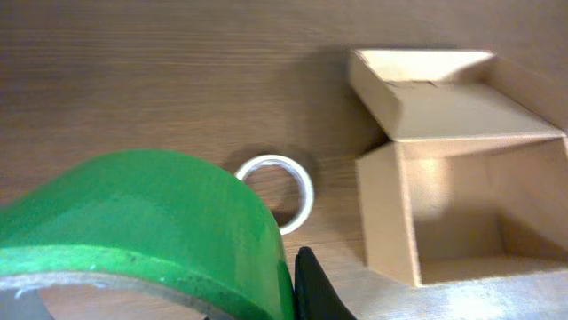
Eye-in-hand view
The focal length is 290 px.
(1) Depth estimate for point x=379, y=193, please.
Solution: 30.9 centimeters
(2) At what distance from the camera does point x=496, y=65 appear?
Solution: 37.6 centimeters
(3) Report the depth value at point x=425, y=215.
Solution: 36.6 centimeters
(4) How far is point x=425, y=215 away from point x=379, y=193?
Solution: 10.2 centimeters
